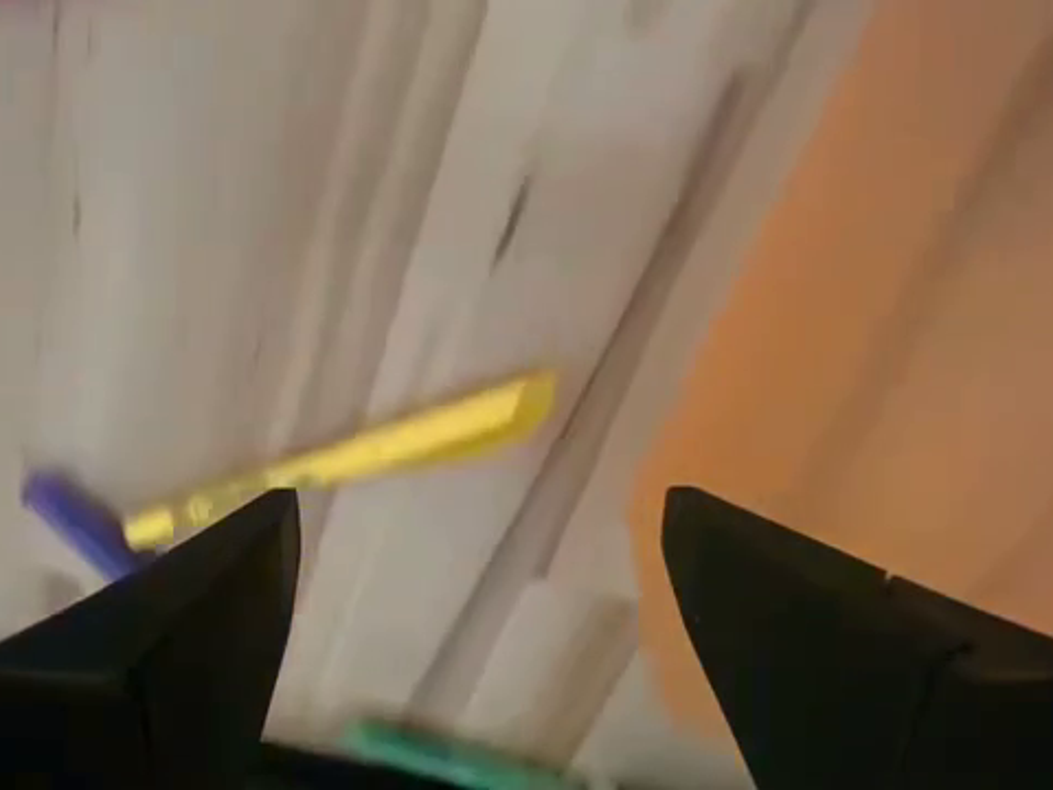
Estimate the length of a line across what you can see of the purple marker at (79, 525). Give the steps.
Actual size ≈ 1.6 cm
Endpoints: (65, 541), (102, 503)
Apparent size = sqrt((102 - 65)^2 + (541 - 503)^2) = 53 px
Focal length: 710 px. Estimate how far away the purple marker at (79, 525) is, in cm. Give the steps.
Distance from the camera = focal length * actual size / apparent size = 710 * 1.6 / 53 = 21.4 cm
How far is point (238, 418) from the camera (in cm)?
20.5
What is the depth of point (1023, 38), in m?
0.160
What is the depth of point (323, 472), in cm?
20.8
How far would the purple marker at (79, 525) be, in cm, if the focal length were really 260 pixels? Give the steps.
Distance from the camera = focal length * actual size / apparent size = 260 * 1.6 / 53 = 7.8 cm
